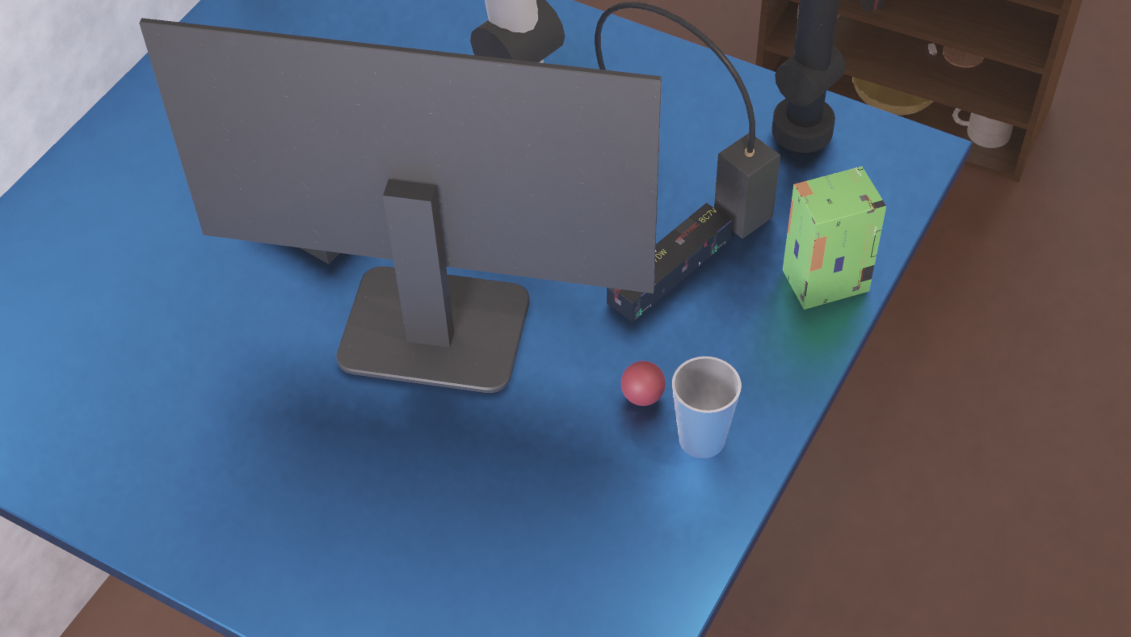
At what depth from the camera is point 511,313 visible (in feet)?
6.71

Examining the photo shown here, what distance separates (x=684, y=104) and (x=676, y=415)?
1.884 ft

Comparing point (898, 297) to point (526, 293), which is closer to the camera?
point (526, 293)

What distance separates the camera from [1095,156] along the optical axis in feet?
11.15

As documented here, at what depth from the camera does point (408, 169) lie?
1.81 m

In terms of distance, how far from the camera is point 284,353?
2.03 meters

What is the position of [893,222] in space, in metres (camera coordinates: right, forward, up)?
(0.432, 2.138, 0.126)

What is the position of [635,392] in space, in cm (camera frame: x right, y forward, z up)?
(8.3, 193.2, -8.8)

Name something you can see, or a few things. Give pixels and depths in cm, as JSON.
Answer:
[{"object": "box", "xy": [833, 237], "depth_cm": 195.3}, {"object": "cup", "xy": [704, 394], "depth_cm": 191.4}]

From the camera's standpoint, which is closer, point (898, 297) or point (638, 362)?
point (638, 362)

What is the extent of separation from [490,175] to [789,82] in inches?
21.13

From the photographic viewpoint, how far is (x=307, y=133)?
5.878 feet

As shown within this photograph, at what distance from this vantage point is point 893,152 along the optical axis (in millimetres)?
2216

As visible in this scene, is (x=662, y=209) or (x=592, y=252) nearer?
(x=592, y=252)

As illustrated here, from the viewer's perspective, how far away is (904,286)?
319.7 centimetres

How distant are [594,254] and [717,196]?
312mm

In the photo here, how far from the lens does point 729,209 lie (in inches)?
83.03

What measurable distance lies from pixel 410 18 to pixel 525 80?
0.79m
